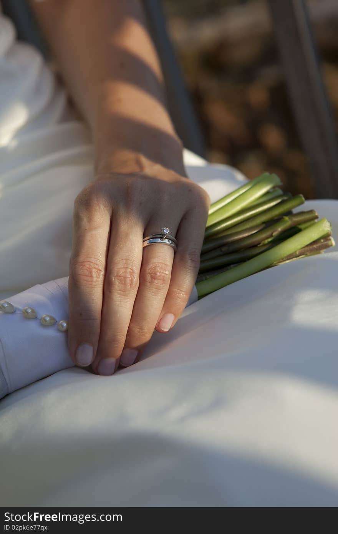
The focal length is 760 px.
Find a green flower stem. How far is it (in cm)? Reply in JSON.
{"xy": [265, 258], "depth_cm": 43.1}
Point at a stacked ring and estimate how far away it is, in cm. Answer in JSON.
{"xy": [161, 239], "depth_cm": 40.7}
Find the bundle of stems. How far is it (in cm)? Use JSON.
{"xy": [257, 233], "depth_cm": 44.4}
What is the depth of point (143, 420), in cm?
33.5
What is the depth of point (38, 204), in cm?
48.8
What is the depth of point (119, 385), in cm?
35.3
